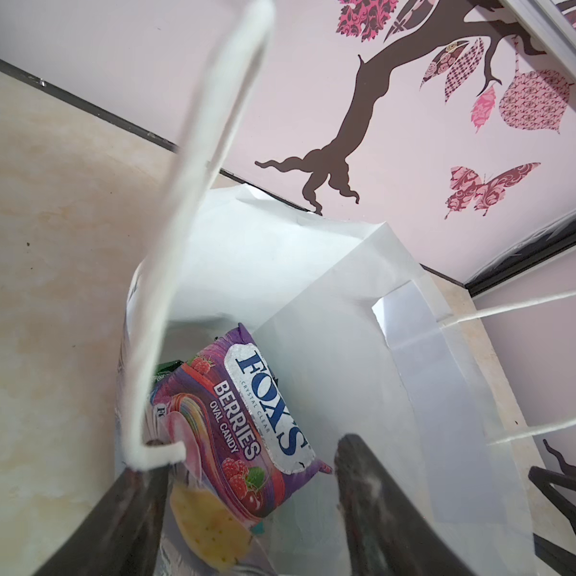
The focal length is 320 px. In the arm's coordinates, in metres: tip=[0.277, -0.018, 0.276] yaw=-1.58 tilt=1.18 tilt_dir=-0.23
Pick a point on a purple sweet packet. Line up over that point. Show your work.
Purple sweet packet: at (249, 414)
Spot straight below the gripper: (109, 515)
Error right in the image ≈ 0.062 m
Error up in the image ≈ 0.050 m
Image right, in the arm's axes = (cos(yaw), sin(yaw)) = (cos(-1.58), sin(-1.58)) = (-0.009, -1.000)
Image up, in the arm's axes = (-sin(yaw), cos(yaw)) = (1.000, -0.009)
Move = error right × image right + error up × image up = 0.062 × (-0.009, -1.000) + 0.050 × (1.000, -0.009) = (0.049, -0.062) m
Goal = tip + move = (0.277, -0.018) + (0.049, -0.062) = (0.326, -0.080) m
Length of the move = √(0.049² + (-0.062)²) = 0.079 m
Lined up before the move (within 0.02 m)? 0.079 ≥ 0.02, so no
